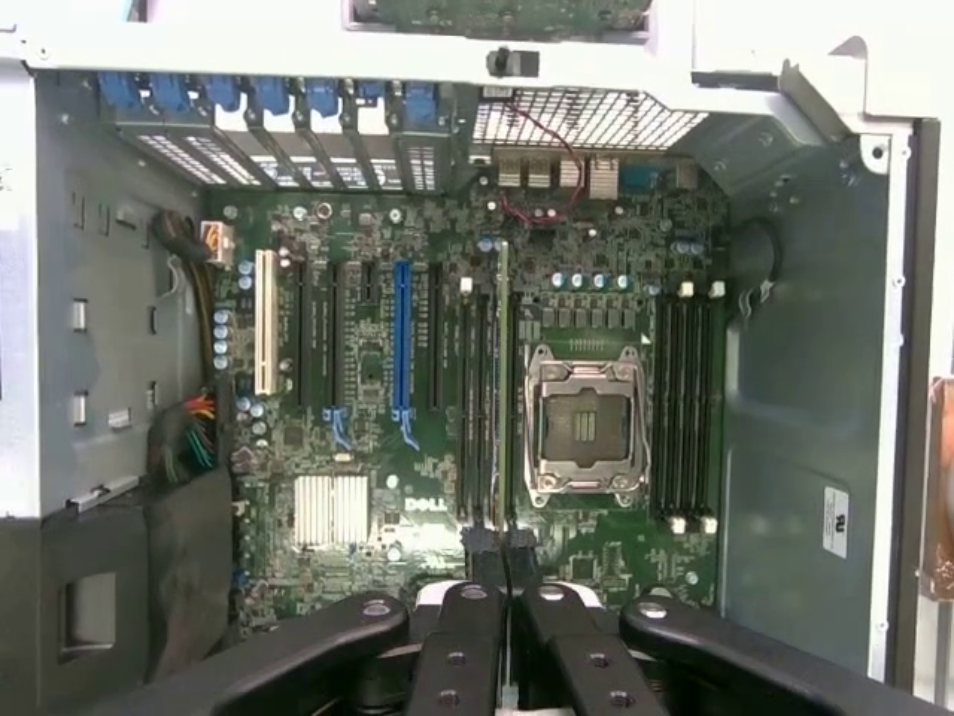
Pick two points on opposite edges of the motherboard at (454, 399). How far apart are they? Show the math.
True span ≈ 30.4 cm
Endpoints: (236, 411), (720, 385)
Apparent span = √((720 - 236)² + (411 - 385)²) = 485 px
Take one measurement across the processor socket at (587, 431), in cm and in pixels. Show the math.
True span ≈ 8.3 cm
Endpoints: (587, 361), (587, 492)
Apparent span = 492 - 361 = 131 px
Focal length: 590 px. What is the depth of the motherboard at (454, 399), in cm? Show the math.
Distance = focal length × true span / apparent span = 590 × 30.4 / 485 = 37.0 cm
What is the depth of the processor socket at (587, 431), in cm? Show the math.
Distance = focal length × true span / apparent span = 590 × 8.3 / 131 = 37.4 cm
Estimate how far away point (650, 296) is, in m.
0.373
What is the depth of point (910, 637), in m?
0.233
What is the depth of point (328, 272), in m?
0.356
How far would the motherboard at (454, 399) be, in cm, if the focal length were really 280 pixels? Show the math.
Distance = focal length × true span / apparent span = 280 × 30.4 / 485 = 17.6 cm
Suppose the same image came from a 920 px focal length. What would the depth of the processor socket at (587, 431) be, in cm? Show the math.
Distance = focal length × true span / apparent span = 920 × 8.3 / 131 = 58.3 cm
